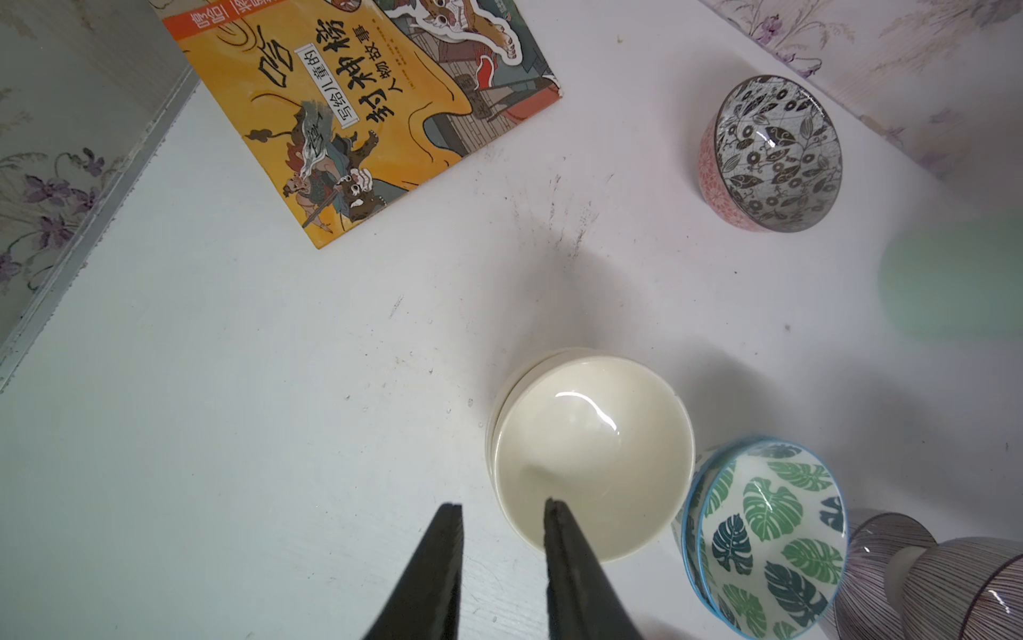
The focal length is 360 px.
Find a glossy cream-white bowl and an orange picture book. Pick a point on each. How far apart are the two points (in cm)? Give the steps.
Glossy cream-white bowl: at (591, 432), depth ≈ 24.7 cm
Orange picture book: at (360, 92), depth ≈ 26.2 cm
Difference across the image ≈ 28.1 cm
Depth difference = 26.2 − 24.7 = 1.5 cm
Distance = √(difference across the image² + depth difference²) = √(28.1² + 1.5²) = 28.1 cm
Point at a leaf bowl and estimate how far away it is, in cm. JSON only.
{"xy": [769, 165], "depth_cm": 32.2}
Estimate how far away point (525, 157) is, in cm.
29.5
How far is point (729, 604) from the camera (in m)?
0.239
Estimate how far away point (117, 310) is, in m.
0.233
